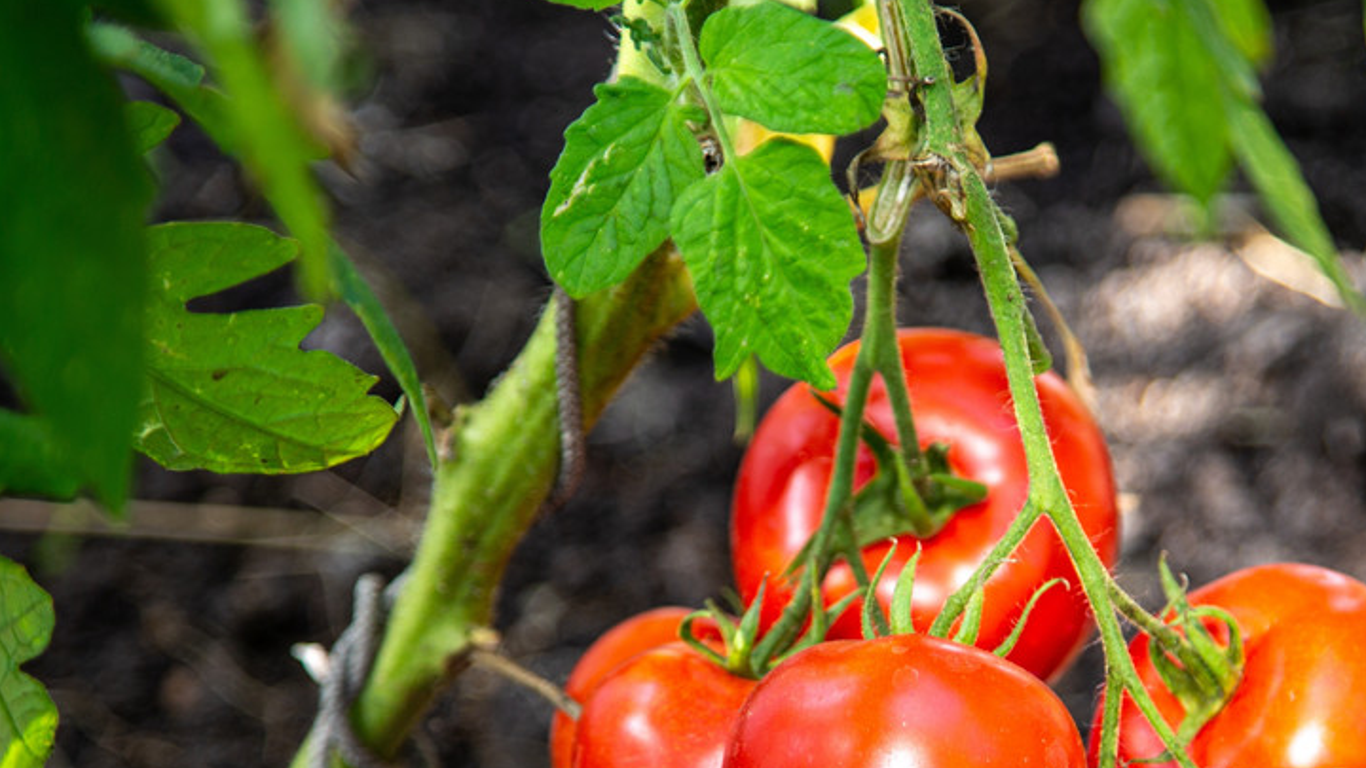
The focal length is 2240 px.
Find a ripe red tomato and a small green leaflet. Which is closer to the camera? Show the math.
Ripe red tomato: at (970, 533), depth ≈ 42.5 cm
Small green leaflet: at (243, 366), depth ≈ 35.9 cm
Compare the depths: 35.9 < 42.5
Closer: small green leaflet
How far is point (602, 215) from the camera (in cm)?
35.3
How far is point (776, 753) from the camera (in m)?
0.36
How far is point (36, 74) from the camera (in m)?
0.24
